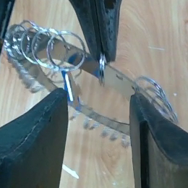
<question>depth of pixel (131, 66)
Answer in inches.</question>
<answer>16 inches</answer>
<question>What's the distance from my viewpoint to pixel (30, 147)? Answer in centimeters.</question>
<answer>9 centimeters</answer>
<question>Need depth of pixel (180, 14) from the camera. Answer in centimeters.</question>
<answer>44 centimeters</answer>
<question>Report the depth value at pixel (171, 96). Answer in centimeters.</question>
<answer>40 centimeters</answer>
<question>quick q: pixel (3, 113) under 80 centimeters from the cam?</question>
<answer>Yes</answer>
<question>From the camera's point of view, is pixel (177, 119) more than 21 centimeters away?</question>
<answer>Yes</answer>
